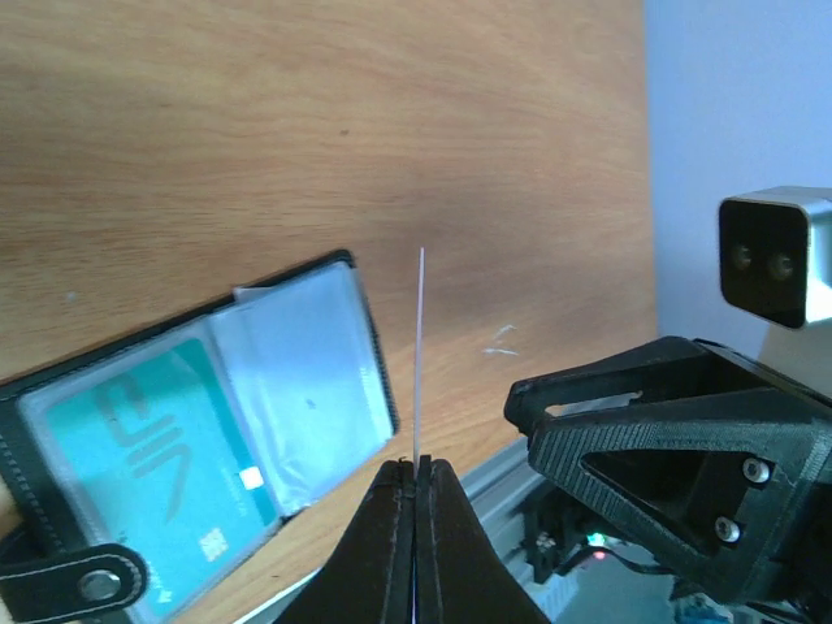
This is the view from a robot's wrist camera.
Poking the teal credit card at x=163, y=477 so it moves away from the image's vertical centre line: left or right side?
Right
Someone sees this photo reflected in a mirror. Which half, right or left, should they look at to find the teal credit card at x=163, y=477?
Right
